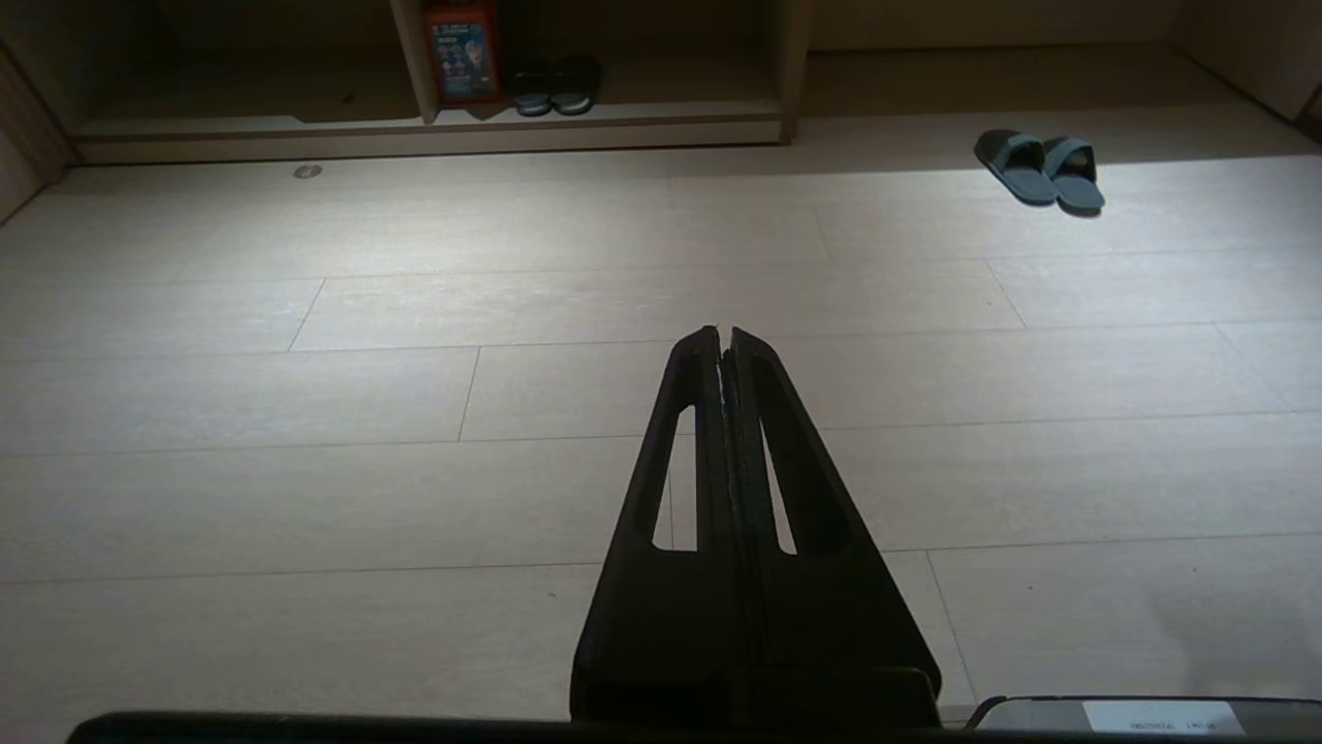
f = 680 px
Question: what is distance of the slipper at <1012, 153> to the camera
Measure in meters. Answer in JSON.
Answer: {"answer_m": 1.412}

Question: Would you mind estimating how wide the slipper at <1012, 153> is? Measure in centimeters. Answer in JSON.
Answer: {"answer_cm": 11.4}

